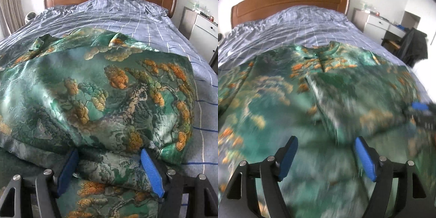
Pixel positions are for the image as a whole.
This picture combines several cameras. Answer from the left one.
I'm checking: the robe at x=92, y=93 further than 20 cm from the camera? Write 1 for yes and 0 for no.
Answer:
0
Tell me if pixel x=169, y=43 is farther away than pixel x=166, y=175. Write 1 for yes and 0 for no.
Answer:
1
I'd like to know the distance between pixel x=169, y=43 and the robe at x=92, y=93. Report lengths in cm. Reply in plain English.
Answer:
A string stretched from pixel x=169, y=43 to the robe at x=92, y=93 would measure 31.0 cm.
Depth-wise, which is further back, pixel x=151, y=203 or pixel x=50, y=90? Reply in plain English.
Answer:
Of pixel x=151, y=203 and pixel x=50, y=90, the one with the larger depth is pixel x=50, y=90.
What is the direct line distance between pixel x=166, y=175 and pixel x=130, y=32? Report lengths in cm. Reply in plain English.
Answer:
A straight line from pixel x=166, y=175 to pixel x=130, y=32 would be 39.6 cm long.
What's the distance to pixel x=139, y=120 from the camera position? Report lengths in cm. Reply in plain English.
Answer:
The distance between the lens and pixel x=139, y=120 is 10.2 cm.
